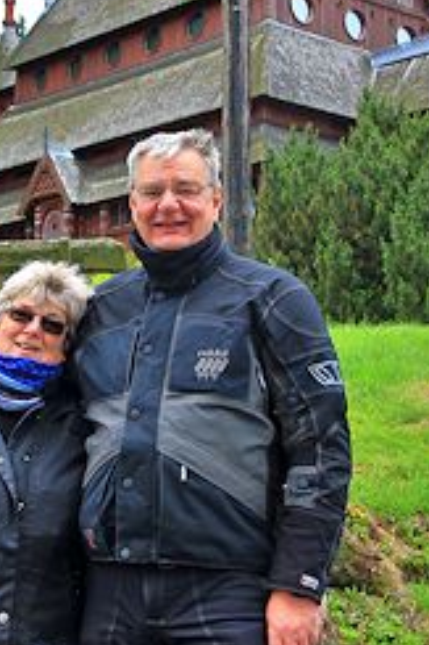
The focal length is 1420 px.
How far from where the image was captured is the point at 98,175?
110ft

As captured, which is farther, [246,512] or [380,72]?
[380,72]

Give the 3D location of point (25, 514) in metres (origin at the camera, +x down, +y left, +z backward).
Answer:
(0.44, 0.43, -3.26)

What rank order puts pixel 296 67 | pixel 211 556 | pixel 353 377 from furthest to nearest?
1. pixel 296 67
2. pixel 353 377
3. pixel 211 556

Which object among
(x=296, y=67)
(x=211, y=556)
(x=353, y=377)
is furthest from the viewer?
(x=296, y=67)

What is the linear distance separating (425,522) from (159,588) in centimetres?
524

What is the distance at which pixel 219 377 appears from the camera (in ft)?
10.6

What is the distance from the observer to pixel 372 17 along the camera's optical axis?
112 feet

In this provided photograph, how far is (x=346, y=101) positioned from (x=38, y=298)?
28.2 m

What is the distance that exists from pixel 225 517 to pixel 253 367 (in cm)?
34

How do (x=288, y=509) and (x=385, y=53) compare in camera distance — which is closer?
(x=288, y=509)

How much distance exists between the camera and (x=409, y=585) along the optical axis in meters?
7.46

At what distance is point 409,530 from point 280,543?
5050mm

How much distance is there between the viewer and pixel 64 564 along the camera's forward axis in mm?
3302

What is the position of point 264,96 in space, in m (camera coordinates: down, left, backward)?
(-4.70, -1.04, -29.23)

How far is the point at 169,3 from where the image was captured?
33.6 meters

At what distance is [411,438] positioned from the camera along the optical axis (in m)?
9.57

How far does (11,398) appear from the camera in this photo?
11.0ft

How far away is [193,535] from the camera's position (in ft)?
10.3

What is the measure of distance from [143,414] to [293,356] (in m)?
0.36

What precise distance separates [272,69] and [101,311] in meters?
27.0

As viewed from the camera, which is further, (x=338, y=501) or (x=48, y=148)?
(x=48, y=148)

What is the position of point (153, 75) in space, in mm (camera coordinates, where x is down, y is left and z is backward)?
(-5957, 1452, -33768)
